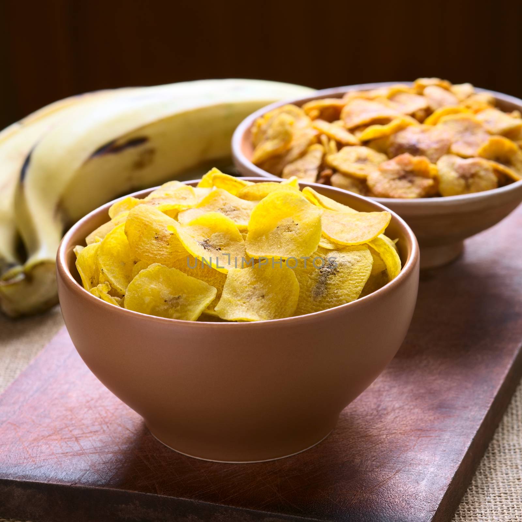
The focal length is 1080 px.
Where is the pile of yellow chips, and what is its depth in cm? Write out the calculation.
Position in the image: (236, 252)
Endpoints: (77, 254), (395, 249)
Span in the image = sqrt((395 - 77)**2 + (254 - 249)**2) = 318 px
Real span ~ 12.4 cm
Distance from the camera = focal length * real span / span in the image = 1080 * 12.4 / 318 = 42.1 cm
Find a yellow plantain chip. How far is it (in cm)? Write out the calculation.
Position in the image: (168, 293)
Endpoints: (127, 289), (213, 299)
Span in the image = sqrt((213 - 127)**2 + (299 - 289)**2) = 87 px
Real span ~ 3.2 cm
Distance from the camera = focal length * real span / span in the image = 1080 * 3.2 / 87 = 39.7 cm
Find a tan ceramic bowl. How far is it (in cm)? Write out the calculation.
Position in the image: (239, 357)
Endpoints: (85, 362), (396, 349)
Span in the image = sqrt((396 - 85)**2 + (362 - 349)**2) = 311 px
Real span ~ 11.8 cm
Distance from the camera = focal length * real span / span in the image = 1080 * 11.8 / 311 = 41.0 cm
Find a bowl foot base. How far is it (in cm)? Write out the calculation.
Position in the image: (238, 461)
Endpoints: (150, 433), (326, 438)
Span in the image = sqrt((326 - 150)**2 + (438 - 433)**2) = 176 px
Real span ~ 7.3 cm
Distance from the camera = focal length * real span / span in the image = 1080 * 7.3 / 176 = 44.8 cm
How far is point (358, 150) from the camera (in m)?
0.561
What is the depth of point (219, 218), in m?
0.428
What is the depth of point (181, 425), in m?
0.424
